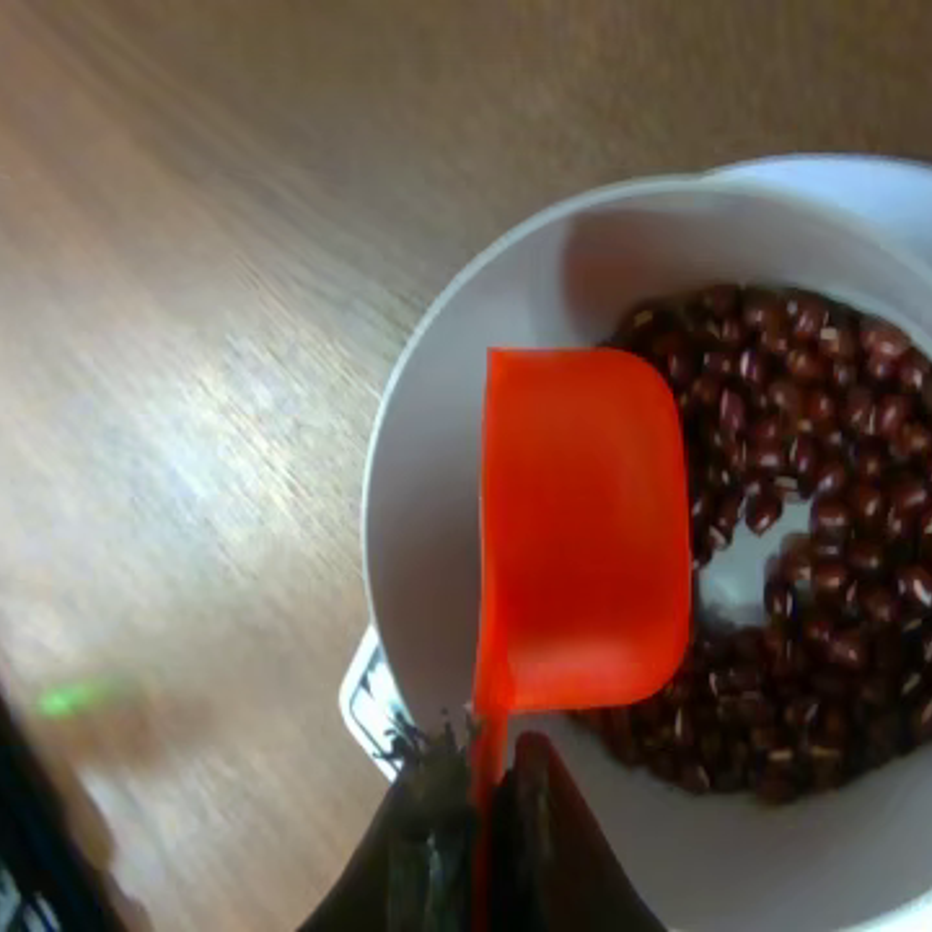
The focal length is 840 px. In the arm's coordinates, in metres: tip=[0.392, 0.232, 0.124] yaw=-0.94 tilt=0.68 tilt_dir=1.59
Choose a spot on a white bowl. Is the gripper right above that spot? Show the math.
White bowl: at (821, 863)
Where the gripper would land: (742, 621)
Error right in the picture: about 0.022 m
Error up in the picture: about -0.031 m
Picture right, in the arm's axes = (cos(yaw), sin(yaw)) = (cos(-0.94), sin(-0.94)) = (0.590, -0.808)
Picture up, in the arm's axes = (-sin(yaw), cos(yaw)) = (0.808, 0.590)
Move = error right * picture right + error up * picture up = 0.022 * (0.590, -0.808) + (-0.031) * (0.808, 0.590) = (-0.012, -0.036) m
Target = tip + move = (0.392, 0.232) + (-0.012, -0.036) = (0.380, 0.196) m
Distance to move = sqrt((-0.012)^2 + (-0.036)^2) = 0.038 m
Lined up (within 0.02 m)? 0.038 >= 0.02, so no
